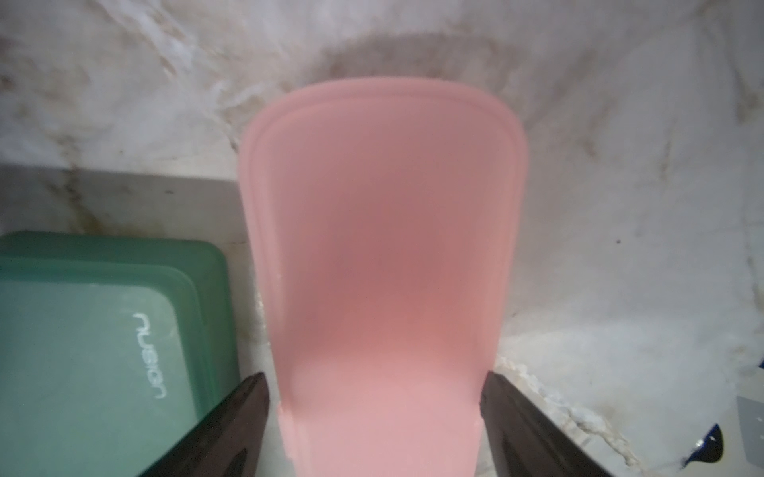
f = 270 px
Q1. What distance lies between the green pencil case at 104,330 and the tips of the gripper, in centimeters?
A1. 8.1 centimeters

